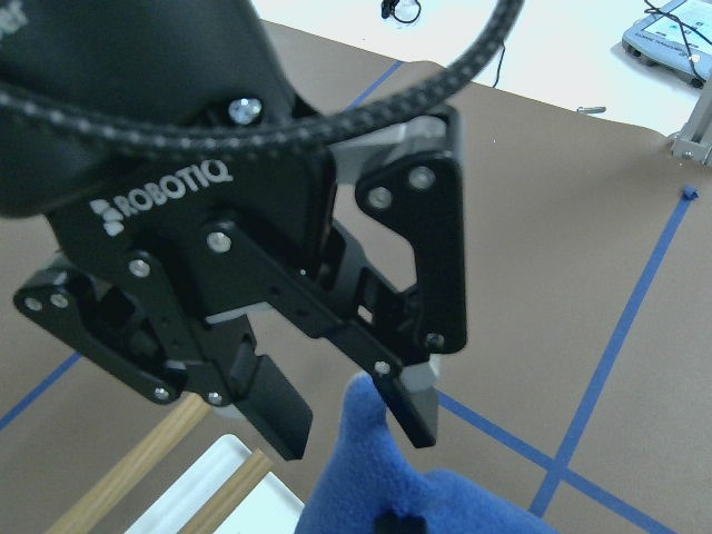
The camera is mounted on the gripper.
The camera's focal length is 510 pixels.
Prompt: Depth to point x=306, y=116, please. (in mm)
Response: 115 mm.

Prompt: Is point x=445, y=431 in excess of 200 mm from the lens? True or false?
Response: True.

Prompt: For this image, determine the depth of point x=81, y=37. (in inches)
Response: 3.6 in.

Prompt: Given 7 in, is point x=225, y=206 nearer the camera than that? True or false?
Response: True.

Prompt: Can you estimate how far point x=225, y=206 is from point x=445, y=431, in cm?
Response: 33.5 cm.

